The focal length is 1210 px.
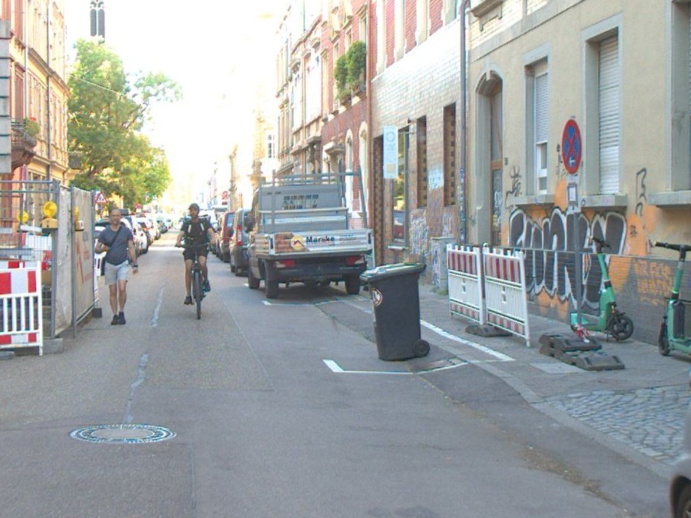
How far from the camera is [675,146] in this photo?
46.1 feet

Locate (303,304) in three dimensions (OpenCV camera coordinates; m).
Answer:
(-0.82, 0.84, 23.46)

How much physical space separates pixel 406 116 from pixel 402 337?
53.8 ft

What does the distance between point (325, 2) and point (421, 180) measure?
19.9 metres

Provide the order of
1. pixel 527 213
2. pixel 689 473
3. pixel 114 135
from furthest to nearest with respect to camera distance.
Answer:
pixel 114 135 → pixel 527 213 → pixel 689 473

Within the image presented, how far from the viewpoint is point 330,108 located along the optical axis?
45.4 m

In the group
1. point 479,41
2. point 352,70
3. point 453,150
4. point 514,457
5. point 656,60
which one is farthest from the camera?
point 352,70

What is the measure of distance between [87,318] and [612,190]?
8.02 meters

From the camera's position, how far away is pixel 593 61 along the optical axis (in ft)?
55.4

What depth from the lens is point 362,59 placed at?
36.7m

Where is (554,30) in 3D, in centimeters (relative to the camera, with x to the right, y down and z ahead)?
(313, -327, 1838)

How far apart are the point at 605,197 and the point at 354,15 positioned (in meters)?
24.7

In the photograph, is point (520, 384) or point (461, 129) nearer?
point (520, 384)

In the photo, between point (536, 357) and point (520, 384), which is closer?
point (520, 384)

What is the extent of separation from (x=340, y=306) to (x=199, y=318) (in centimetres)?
340

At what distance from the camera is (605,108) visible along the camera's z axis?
16.8 meters

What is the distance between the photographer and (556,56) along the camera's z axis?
721 inches

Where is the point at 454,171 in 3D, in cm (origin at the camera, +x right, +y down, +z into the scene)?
(229, -178, 2589)

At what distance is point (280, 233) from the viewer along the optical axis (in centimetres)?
2400

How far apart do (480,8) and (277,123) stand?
1845 inches

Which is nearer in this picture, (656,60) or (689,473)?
(689,473)

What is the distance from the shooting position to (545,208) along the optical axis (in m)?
18.8

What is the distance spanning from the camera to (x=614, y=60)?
16427 millimetres
